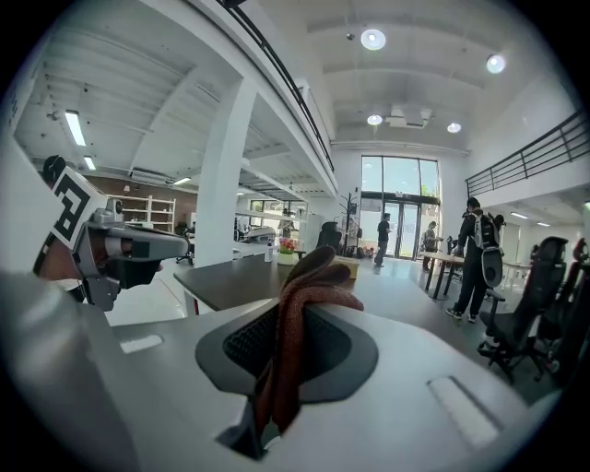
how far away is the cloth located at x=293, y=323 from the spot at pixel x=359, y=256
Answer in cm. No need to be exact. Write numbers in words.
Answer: Five hundred thirty-eight centimetres.
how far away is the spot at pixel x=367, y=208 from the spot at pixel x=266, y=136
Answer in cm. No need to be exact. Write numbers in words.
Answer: Four hundred fifty-two centimetres.
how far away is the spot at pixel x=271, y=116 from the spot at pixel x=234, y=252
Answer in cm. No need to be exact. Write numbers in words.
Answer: One hundred sixty-five centimetres.
